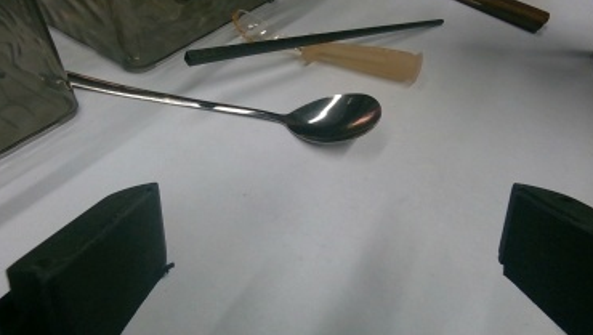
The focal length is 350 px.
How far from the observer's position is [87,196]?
14.7 centimetres

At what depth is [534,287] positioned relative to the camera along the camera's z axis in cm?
7.3

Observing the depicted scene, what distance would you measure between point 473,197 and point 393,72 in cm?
9.7

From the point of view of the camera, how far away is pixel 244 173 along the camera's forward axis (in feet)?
0.55

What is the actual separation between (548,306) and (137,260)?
0.09 metres

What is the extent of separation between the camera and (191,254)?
0.14 meters

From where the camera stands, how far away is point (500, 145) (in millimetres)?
210

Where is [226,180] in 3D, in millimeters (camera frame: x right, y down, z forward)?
(-33, 6, 164)

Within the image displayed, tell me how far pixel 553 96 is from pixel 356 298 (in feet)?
0.76

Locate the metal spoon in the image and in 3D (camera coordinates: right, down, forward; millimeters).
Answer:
(332, 117), at (19, -26, 179)

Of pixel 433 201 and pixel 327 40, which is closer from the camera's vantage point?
pixel 433 201

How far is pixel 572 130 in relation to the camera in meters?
0.23

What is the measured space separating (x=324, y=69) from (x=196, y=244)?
0.15 metres

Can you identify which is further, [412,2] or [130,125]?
[412,2]

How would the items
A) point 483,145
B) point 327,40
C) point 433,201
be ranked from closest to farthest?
point 433,201 < point 483,145 < point 327,40

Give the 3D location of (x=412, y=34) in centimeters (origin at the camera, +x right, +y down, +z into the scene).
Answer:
(9.6, -11.1, 28.7)

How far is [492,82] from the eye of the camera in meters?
0.26

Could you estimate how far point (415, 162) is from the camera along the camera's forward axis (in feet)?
0.62
